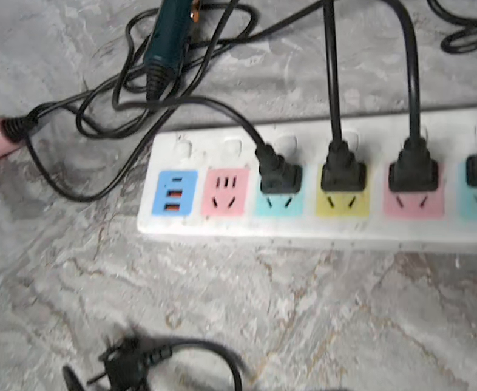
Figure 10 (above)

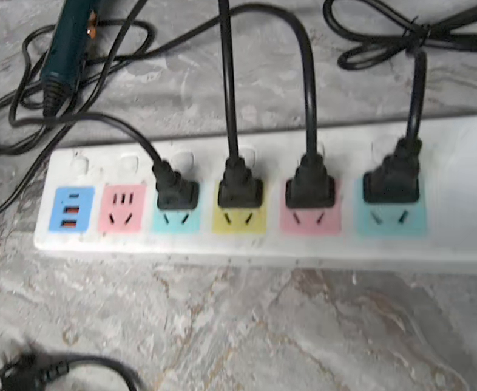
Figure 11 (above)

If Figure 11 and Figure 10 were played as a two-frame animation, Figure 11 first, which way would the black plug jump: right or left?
Right.

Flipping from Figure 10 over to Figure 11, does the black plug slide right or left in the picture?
Left.

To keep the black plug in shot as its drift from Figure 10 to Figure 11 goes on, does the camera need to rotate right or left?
Left.

